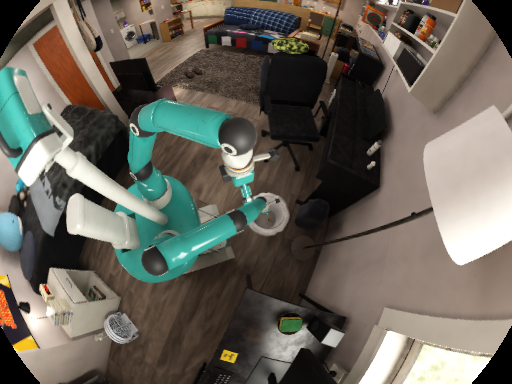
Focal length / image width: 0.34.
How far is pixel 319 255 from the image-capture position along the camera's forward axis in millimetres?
1513

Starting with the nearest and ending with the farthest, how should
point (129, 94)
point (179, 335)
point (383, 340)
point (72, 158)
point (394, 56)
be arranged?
point (72, 158) → point (383, 340) → point (394, 56) → point (179, 335) → point (129, 94)

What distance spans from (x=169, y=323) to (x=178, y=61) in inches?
173.36

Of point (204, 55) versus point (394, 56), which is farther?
point (204, 55)

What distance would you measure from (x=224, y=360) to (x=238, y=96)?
2764 mm

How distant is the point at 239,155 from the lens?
1.016 feet

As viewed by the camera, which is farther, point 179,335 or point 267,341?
point 179,335

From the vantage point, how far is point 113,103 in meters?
1.399

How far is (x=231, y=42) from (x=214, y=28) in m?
0.727

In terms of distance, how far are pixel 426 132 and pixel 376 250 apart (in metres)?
0.691

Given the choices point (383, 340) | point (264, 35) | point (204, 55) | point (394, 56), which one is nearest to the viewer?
point (383, 340)

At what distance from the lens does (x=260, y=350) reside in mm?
587

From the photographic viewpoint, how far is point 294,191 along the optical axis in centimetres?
174.2

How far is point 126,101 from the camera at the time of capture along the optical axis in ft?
5.145

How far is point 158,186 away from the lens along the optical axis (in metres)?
0.687

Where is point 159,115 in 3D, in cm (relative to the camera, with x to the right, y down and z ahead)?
(-20.1, -15.9, 29.9)

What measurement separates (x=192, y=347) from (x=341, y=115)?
2.478 meters

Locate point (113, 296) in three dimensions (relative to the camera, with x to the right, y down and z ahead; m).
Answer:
(-1.476, 1.082, 1.134)

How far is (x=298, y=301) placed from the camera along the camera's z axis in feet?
4.421

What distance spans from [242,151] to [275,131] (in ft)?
3.998

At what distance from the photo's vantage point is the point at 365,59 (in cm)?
119.5

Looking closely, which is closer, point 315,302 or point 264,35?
point 315,302

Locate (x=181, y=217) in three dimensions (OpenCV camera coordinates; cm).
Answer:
(-33.8, 11.6, 73.5)
